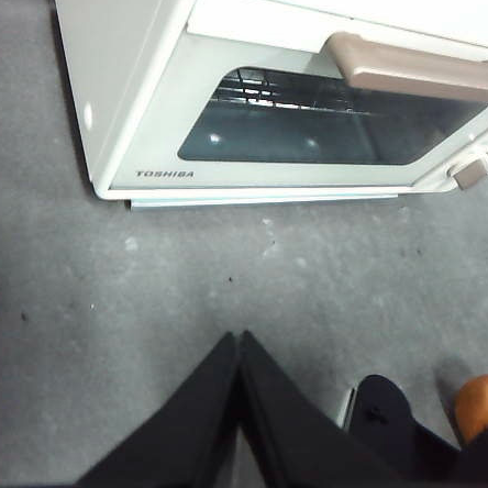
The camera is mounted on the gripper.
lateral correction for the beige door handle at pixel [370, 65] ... right
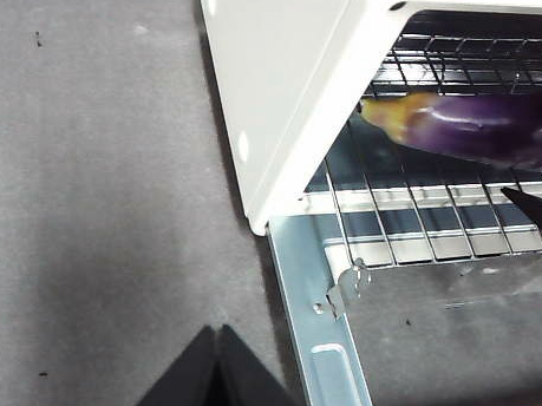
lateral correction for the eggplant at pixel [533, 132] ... right
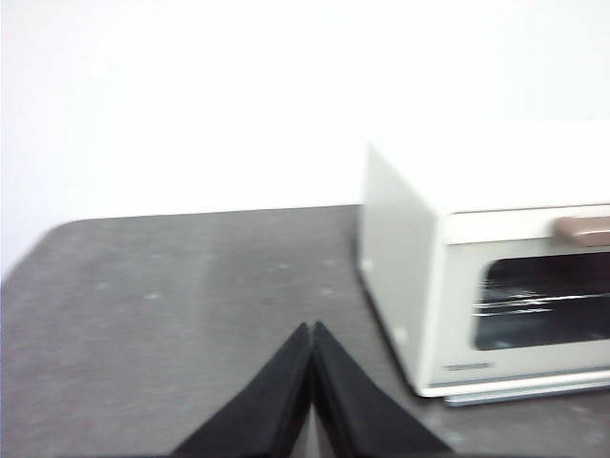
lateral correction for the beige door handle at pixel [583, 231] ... right
